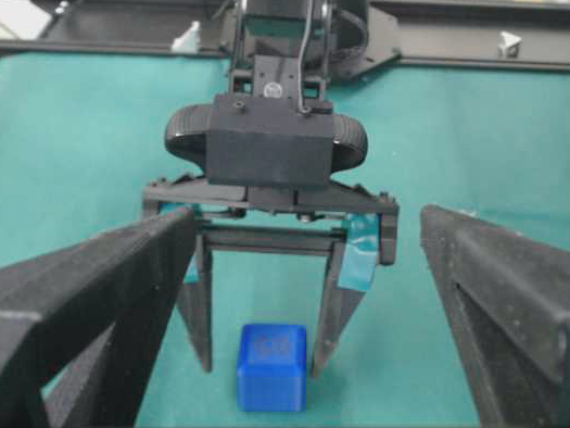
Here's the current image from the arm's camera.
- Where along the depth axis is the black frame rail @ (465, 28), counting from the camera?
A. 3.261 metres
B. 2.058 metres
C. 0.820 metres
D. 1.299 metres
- C
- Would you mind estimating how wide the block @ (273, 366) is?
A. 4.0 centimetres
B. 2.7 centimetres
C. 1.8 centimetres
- A
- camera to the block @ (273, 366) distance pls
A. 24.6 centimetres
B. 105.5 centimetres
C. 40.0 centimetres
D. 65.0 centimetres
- C
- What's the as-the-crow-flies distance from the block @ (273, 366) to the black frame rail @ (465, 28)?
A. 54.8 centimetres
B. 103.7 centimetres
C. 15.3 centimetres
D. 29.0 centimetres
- A
